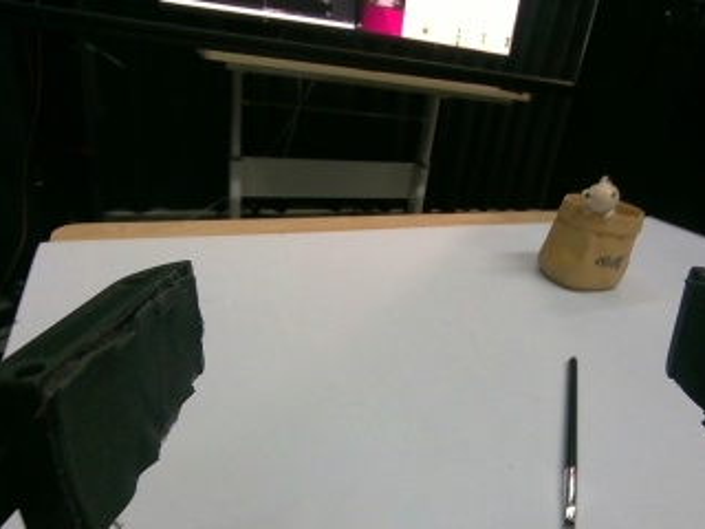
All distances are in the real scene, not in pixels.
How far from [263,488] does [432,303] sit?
212mm

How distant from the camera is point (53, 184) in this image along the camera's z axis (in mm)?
1479

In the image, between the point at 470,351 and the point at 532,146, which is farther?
the point at 532,146

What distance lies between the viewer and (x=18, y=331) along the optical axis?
29.0 cm

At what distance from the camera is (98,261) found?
0.380 meters

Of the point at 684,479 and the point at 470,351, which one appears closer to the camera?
the point at 684,479

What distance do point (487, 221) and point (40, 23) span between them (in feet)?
2.992

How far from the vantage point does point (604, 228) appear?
40.9cm

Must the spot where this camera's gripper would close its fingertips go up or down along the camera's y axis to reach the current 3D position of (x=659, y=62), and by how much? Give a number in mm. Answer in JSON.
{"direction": "up", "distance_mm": 413}

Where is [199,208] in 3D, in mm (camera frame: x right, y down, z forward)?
(-690, -255, 2217)

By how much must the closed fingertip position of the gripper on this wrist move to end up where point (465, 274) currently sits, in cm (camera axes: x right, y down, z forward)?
(8.7, 0.3, 32.9)

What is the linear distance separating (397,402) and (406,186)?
1.786 metres

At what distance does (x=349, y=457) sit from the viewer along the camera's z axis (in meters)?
0.225

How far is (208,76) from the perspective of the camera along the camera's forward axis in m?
1.982

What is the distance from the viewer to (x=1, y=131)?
118.8 centimetres

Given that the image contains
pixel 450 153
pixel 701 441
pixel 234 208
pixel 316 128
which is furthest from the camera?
pixel 450 153

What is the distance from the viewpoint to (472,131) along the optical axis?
7.889ft

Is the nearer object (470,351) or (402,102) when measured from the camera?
(470,351)

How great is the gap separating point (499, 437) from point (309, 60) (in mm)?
1063

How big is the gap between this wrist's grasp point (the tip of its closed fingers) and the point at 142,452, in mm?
67

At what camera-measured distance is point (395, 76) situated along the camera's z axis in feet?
4.277

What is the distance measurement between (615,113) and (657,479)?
3.241 ft

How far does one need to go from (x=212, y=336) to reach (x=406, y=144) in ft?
6.617

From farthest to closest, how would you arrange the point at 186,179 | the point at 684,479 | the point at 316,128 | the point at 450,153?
the point at 450,153 → the point at 186,179 → the point at 316,128 → the point at 684,479

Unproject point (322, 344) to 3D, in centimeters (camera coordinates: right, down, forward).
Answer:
(-1.8, 5.1, 30.8)

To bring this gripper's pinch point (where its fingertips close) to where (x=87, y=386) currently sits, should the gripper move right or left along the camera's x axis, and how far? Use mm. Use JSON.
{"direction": "left", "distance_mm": 52}

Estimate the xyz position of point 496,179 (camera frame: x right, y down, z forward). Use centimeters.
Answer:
(79.8, -46.8, 258.0)
